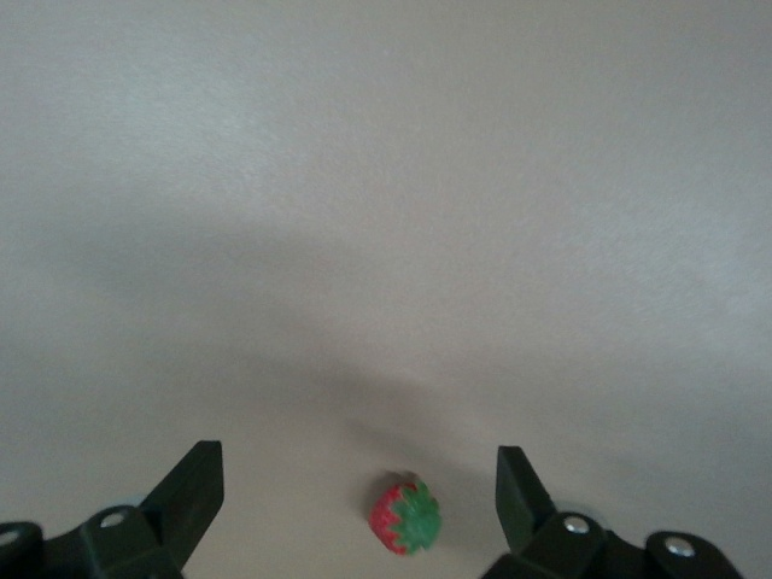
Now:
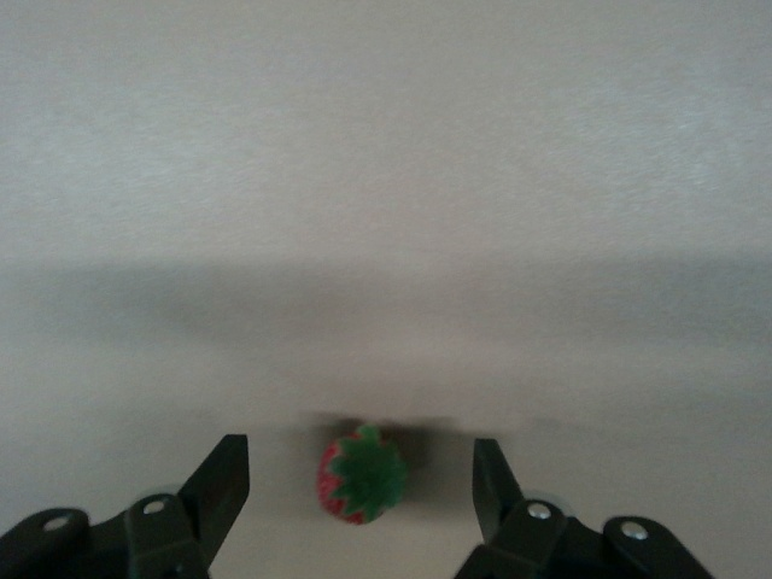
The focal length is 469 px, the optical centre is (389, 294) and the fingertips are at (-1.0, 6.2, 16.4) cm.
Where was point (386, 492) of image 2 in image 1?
[429, 534]
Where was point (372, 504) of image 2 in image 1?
[416, 539]
